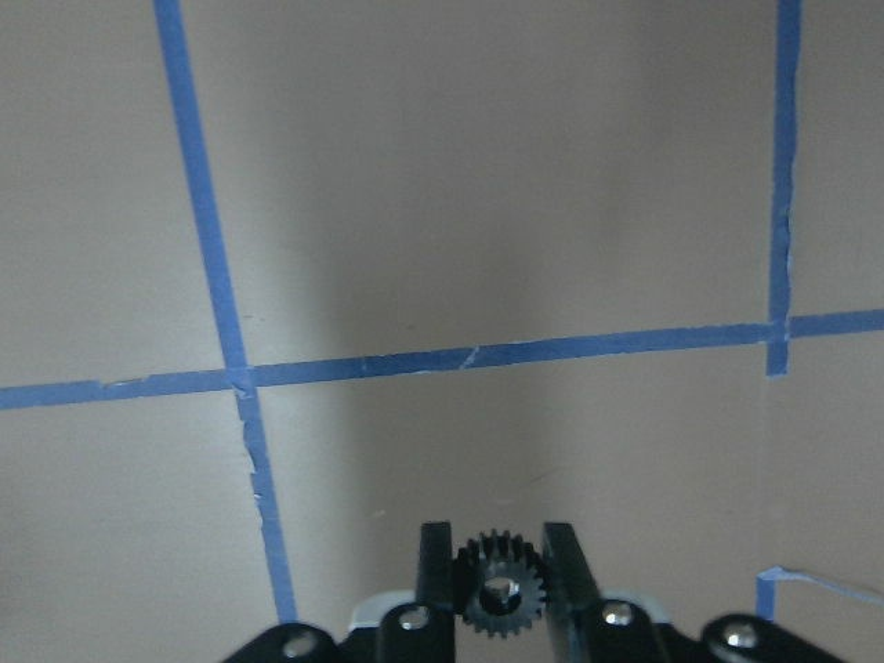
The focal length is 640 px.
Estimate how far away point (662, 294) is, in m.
0.295
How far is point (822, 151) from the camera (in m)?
0.281
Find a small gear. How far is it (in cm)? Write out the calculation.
Position in the image: (499, 567)
Opposite edges: (464, 587), (542, 580)
Size in pixels = sqrt((542 - 464)**2 + (587 - 580)**2) = 78 px
Physical size ~ 1.6 cm
Depth = focal length * physical size / size in pixels = 640 * 1.6 / 78 = 13.1 cm
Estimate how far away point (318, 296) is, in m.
0.288
